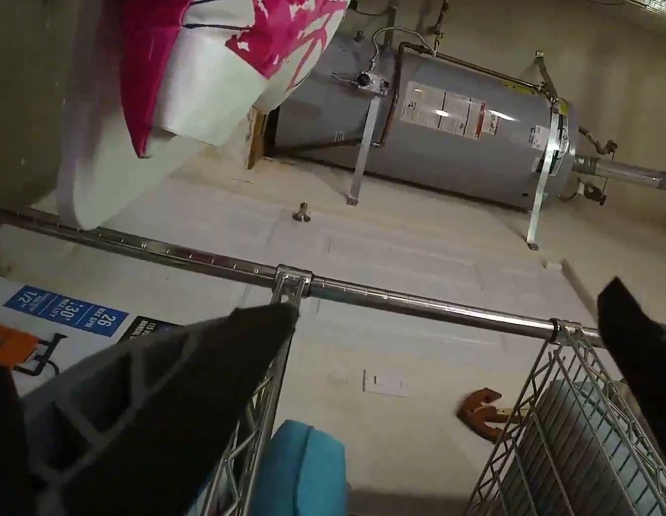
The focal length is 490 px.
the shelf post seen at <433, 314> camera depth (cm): 58.5
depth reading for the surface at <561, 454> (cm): 57.3
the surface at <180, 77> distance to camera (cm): 31.1
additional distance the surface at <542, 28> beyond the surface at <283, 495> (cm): 182.2
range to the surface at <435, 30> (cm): 226.5
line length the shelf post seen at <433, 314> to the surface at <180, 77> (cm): 39.5
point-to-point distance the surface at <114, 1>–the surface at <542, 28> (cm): 250.0
